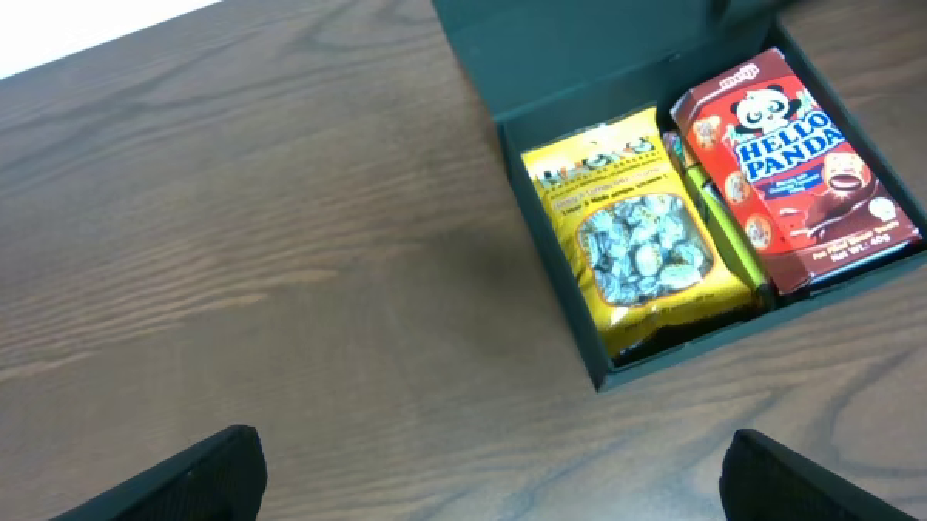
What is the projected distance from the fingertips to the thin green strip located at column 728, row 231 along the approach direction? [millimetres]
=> Approx. 227 millimetres.
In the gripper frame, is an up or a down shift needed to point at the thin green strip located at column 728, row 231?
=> It's down.
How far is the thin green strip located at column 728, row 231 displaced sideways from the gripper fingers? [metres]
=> Estimate: 0.153 metres to the right.
